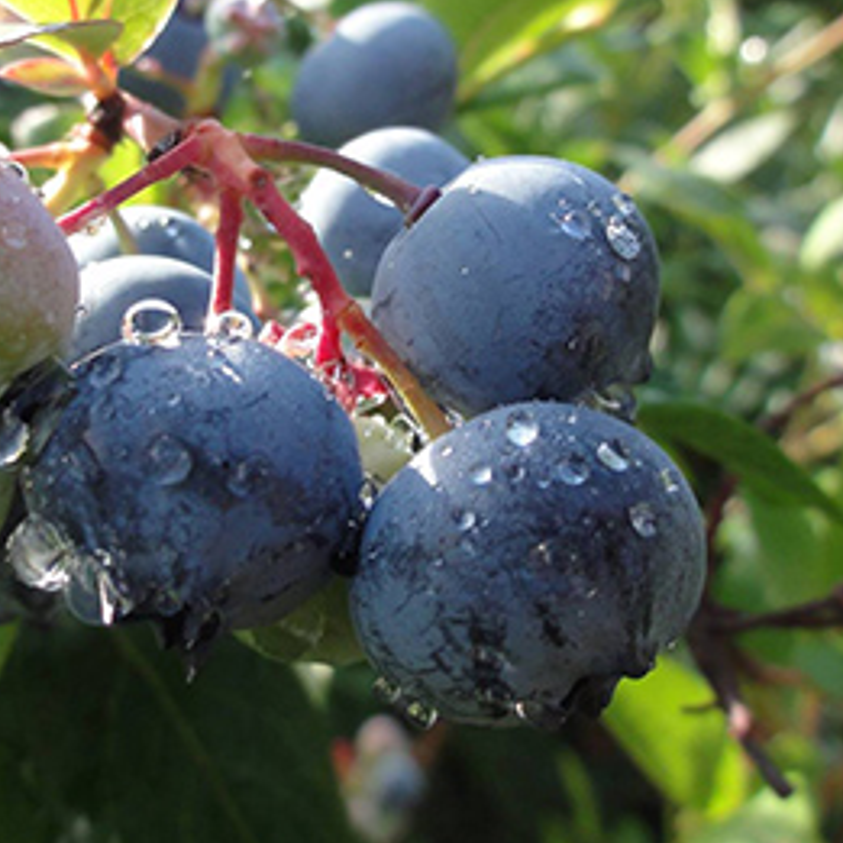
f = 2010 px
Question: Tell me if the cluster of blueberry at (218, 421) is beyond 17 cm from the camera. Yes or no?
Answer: no

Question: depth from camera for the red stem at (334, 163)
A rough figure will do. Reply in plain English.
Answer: Close to 10 cm.

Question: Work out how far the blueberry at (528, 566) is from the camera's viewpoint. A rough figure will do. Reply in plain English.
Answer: Roughly 8 cm.

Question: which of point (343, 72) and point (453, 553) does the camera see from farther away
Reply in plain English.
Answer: Point (343, 72) lies farther out.

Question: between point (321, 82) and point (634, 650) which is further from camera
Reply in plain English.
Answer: I think point (321, 82).

